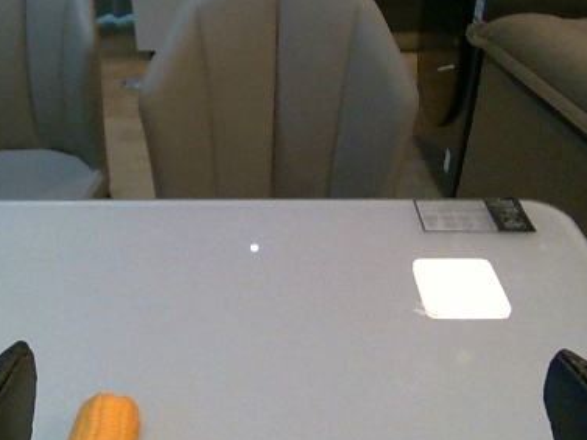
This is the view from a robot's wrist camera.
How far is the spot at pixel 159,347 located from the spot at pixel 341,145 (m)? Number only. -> 0.568
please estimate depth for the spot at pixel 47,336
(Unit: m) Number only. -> 0.599
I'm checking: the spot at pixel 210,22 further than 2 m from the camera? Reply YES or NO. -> NO.
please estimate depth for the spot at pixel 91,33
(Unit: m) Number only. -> 1.223
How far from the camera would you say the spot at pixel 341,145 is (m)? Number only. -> 1.059
